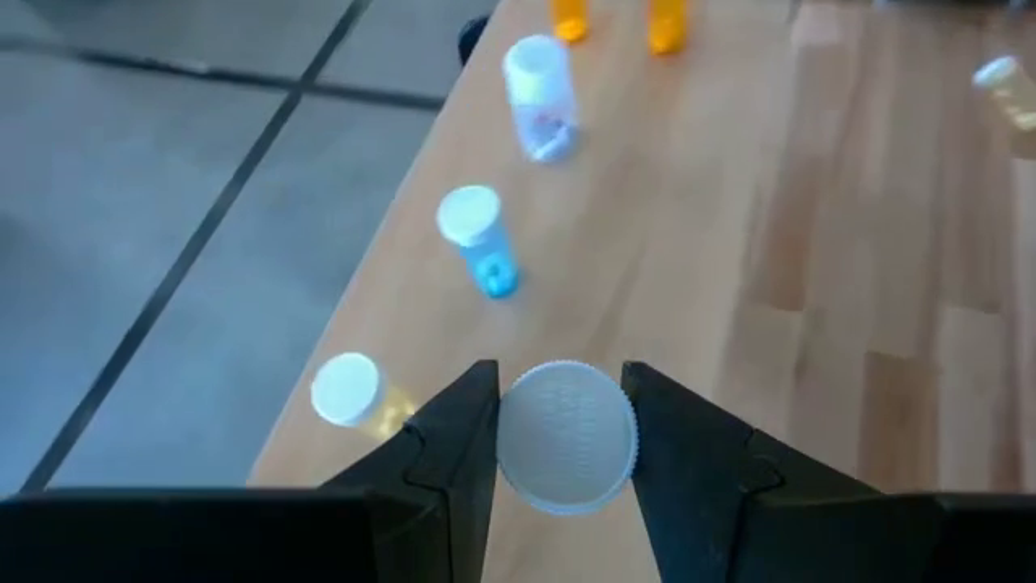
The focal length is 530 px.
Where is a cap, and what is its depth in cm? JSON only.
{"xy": [567, 431], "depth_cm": 9.0}
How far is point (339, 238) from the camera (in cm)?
152.9
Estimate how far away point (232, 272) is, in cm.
155.0
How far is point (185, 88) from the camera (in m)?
2.014
